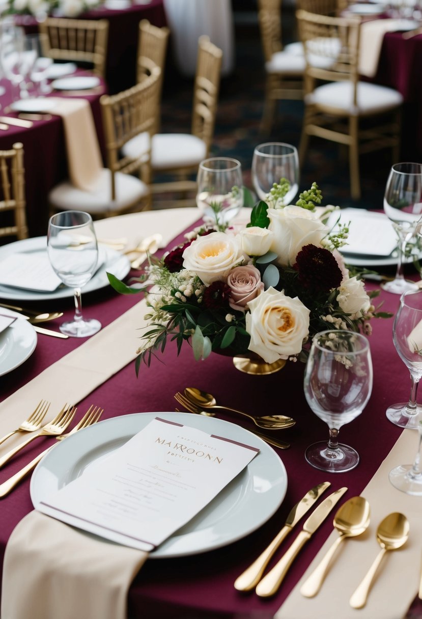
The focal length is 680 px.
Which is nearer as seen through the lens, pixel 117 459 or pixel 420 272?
pixel 117 459

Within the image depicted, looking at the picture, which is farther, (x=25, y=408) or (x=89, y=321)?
(x=89, y=321)

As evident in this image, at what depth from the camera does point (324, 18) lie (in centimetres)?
418

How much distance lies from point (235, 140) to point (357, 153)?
1.36m

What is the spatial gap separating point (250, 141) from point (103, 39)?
1588 millimetres

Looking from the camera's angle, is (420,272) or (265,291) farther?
(420,272)

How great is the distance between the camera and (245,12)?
9062 millimetres

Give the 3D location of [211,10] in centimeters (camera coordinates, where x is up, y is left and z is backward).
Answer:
(284, 0, -649)

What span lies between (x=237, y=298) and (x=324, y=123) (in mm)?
4757

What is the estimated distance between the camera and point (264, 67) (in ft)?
25.2

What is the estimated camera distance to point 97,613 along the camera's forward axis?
0.77 meters

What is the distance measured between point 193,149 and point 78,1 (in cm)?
219

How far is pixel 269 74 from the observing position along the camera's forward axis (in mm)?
5156

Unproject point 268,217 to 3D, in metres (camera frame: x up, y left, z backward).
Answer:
(0.16, -0.10, -1.15)

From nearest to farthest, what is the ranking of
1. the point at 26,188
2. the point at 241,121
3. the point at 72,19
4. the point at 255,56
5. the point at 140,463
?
the point at 140,463 < the point at 26,188 < the point at 72,19 < the point at 241,121 < the point at 255,56

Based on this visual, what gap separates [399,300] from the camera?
55.2 inches

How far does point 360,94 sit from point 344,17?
2.93ft

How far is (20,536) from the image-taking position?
811 mm

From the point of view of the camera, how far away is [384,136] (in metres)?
4.67

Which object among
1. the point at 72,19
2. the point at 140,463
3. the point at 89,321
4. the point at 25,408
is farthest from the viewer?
the point at 72,19

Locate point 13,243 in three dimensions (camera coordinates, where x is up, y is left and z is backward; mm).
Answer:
(161, 482, -1670)

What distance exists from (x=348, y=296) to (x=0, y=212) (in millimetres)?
2134

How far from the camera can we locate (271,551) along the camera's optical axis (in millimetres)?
796
